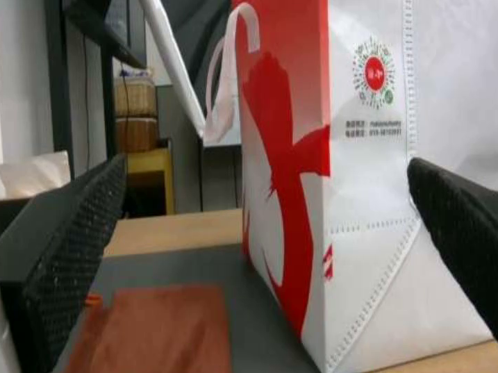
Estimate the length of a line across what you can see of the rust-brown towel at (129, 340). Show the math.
True size ≈ 15.2 cm
Endpoints: (74, 348), (227, 328)
Apparent size = √((227 − 74)² + (348 − 328)²) = 154 px
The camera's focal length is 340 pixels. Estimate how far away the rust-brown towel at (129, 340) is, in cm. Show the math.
Depth = focal length × true size ÷ apparent size = 340 × 15.2 ÷ 154 = 33.6 cm
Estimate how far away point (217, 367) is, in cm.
27.0
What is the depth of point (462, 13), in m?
0.299
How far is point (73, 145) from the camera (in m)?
1.018
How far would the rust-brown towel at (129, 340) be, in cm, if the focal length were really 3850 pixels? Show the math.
Depth = focal length × true size ÷ apparent size = 3850 × 15.2 ÷ 154 = 380.0 cm
